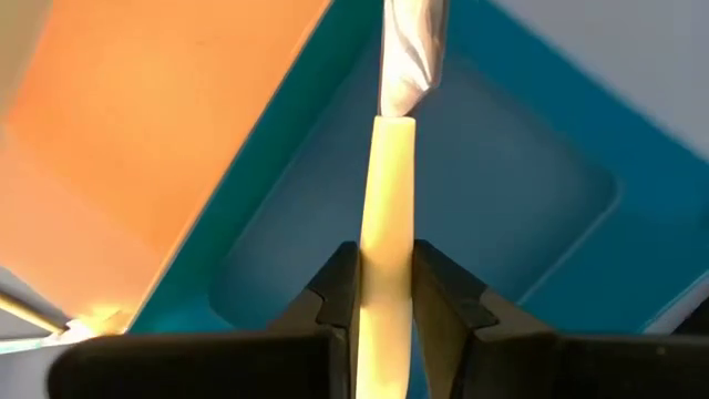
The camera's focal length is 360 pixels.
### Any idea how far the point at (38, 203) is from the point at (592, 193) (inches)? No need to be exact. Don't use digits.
Fourteen inches

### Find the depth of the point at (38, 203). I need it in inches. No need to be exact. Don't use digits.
Ten inches

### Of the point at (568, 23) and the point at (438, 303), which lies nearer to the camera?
The point at (438, 303)

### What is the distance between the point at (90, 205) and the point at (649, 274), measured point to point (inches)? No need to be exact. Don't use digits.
Thirteen inches

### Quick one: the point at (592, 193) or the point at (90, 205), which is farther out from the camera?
The point at (90, 205)

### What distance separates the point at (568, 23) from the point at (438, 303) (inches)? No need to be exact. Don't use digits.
Seven inches

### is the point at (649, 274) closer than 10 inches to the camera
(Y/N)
Y

